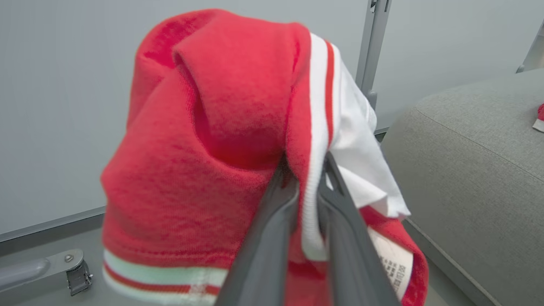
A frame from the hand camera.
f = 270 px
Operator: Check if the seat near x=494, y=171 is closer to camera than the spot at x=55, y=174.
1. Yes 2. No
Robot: 1
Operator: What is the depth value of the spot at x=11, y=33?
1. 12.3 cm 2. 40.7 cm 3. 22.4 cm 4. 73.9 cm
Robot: 2
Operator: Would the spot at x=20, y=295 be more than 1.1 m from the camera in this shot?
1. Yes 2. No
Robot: 2
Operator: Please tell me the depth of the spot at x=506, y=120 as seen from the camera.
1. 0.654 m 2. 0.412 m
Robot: 2
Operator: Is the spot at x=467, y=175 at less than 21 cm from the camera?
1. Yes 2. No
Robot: 2
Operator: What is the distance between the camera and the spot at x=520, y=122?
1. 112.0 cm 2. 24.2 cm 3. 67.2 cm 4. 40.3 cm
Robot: 4
